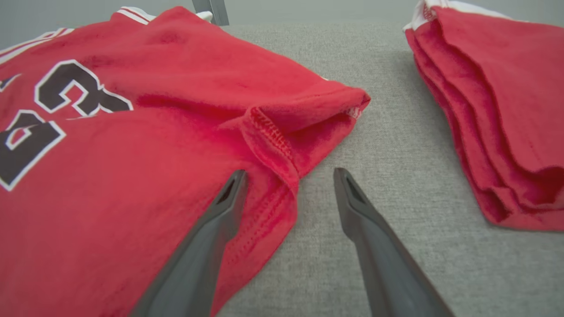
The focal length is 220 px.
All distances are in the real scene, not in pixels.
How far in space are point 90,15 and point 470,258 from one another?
2.702 ft

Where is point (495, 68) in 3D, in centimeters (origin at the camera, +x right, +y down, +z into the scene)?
(12.1, -5.1, 11.6)

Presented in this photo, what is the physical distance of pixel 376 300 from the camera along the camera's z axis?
6.3 cm

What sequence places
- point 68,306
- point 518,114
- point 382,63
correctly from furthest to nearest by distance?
point 382,63 > point 518,114 > point 68,306

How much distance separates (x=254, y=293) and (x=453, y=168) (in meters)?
0.126

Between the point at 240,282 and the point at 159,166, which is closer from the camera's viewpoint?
the point at 240,282

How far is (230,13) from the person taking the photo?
0.515m

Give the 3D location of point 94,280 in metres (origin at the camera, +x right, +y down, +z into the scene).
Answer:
(-0.079, 0.052, 0.089)

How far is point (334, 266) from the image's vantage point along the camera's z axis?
3.84 inches

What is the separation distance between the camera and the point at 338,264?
98 mm

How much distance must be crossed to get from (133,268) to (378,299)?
9.7 cm

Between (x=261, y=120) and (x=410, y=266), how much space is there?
0.253 feet

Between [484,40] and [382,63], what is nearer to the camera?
[484,40]

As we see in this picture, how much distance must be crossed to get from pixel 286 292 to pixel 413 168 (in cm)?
9.5

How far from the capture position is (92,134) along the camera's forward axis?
12.6 cm

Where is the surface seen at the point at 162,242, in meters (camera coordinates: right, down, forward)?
(-0.053, 0.038, 0.097)

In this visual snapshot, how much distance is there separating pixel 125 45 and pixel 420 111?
0.773 ft

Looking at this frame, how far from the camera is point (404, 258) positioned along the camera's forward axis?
0.064 meters

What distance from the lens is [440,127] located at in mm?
139

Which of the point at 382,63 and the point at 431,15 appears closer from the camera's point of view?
the point at 431,15

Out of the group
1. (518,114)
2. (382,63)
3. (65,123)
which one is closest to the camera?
(518,114)

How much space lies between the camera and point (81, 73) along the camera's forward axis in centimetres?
16.1

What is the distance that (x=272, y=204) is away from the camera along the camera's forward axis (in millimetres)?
106
